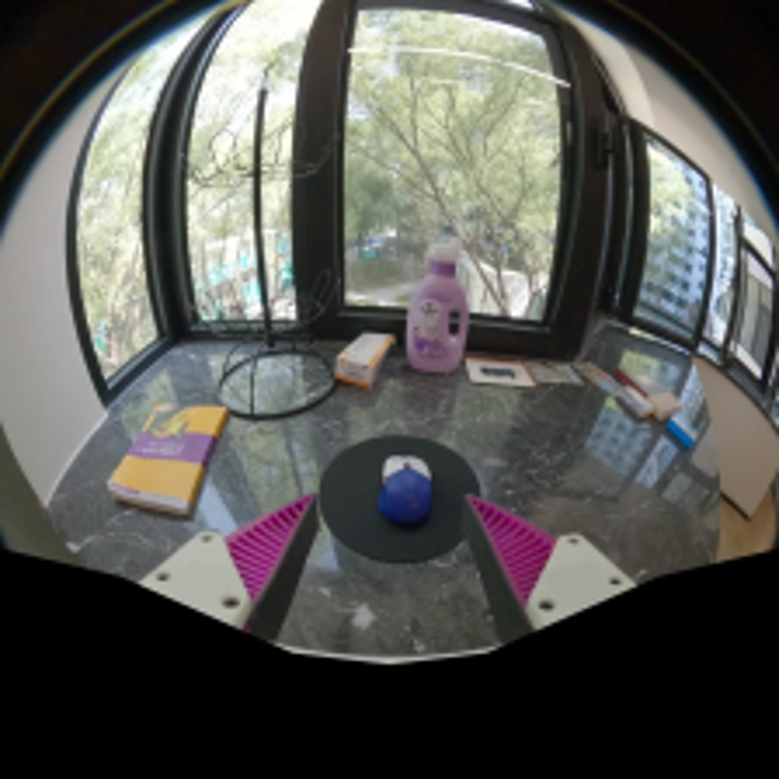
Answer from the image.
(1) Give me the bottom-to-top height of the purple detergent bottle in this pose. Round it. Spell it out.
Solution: twenty-six centimetres
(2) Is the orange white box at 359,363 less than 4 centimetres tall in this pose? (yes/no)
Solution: no
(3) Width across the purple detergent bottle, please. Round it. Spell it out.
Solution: twelve centimetres
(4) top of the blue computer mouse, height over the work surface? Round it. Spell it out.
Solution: five centimetres
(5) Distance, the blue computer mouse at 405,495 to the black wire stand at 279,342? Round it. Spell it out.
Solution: fifty-eight centimetres
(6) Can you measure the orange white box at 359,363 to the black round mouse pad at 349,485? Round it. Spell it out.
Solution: twenty-six centimetres
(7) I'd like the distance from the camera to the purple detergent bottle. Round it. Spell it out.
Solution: fifty-seven centimetres
